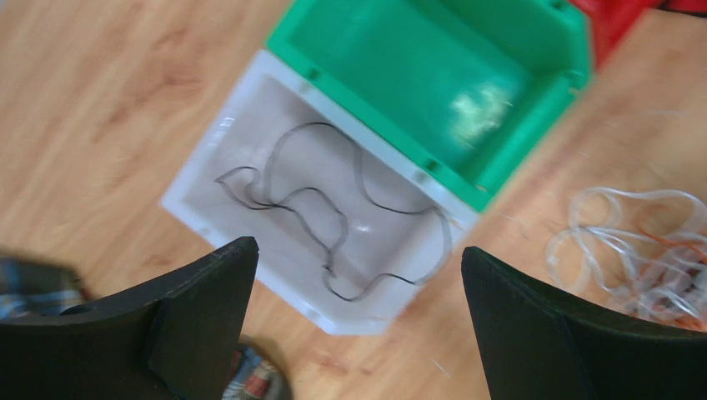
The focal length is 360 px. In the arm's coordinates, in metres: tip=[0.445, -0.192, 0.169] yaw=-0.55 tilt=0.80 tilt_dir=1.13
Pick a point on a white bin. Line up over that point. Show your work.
White bin: pixel (393, 243)
Going straight down, the gripper lands at: (381, 211)
Gap right in the image ≈ 0.011 m
Gap up in the image ≈ -0.027 m
Image right, in the arm's axes = (cos(yaw), sin(yaw)) = (cos(-0.55), sin(-0.55)) = (0.853, -0.523)
Image up, in the arm's axes = (-sin(yaw), cos(yaw)) = (0.523, 0.853)
Move = gap right · image right + gap up · image up = 0.011 · (0.853, -0.523) + (-0.027) · (0.523, 0.853) = (-0.005, -0.029) m
Target = tip + move = (0.445, -0.192) + (-0.005, -0.029) = (0.440, -0.221) m
Distance to move = √((-0.005)² + (-0.029)²) = 0.029 m
Lined up before the move (within 0.02 m)? 0.029 ≥ 0.02, so no
